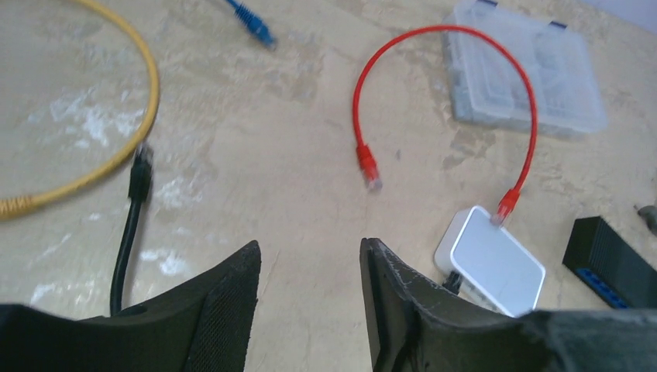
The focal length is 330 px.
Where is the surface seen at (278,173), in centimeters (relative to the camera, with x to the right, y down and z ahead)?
(-4.6, -1.3, 27.6)

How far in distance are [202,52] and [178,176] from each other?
0.365 ft

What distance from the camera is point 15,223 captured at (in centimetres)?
20.5

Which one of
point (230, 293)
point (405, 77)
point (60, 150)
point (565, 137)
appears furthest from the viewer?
point (565, 137)

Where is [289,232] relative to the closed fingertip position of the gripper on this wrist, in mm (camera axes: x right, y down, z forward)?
(-27, 10, 118)

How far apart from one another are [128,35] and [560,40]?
0.471 meters

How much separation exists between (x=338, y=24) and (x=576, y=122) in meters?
0.293

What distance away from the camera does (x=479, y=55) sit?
1.138 feet

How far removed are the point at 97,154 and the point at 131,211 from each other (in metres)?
0.053

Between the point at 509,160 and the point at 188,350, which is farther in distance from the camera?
the point at 509,160

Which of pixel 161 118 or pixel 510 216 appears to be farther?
pixel 510 216

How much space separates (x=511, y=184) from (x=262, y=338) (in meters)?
0.307

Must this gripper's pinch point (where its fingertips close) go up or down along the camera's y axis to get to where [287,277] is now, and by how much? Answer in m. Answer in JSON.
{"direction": "down", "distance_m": 0.044}

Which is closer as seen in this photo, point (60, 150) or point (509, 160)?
point (60, 150)

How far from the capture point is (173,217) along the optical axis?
0.783 ft

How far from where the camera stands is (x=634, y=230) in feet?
1.421

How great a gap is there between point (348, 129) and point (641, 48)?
0.615m

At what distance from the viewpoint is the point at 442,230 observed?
321 millimetres

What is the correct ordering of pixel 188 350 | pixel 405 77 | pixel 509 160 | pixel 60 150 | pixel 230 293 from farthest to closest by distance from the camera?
pixel 509 160
pixel 405 77
pixel 60 150
pixel 230 293
pixel 188 350

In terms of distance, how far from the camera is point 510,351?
0.119 ft

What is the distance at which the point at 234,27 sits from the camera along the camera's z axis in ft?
0.974

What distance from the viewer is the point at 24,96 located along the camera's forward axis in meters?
0.225

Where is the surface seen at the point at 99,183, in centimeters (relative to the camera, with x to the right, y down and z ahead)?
(-16.1, -0.4, 22.7)

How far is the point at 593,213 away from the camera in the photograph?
412 millimetres

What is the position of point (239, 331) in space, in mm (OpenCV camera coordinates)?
(-28, 42, 99)

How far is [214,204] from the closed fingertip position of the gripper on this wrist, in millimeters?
132

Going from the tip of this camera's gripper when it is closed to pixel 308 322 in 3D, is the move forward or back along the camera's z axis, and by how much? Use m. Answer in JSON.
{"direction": "forward", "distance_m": 0.105}
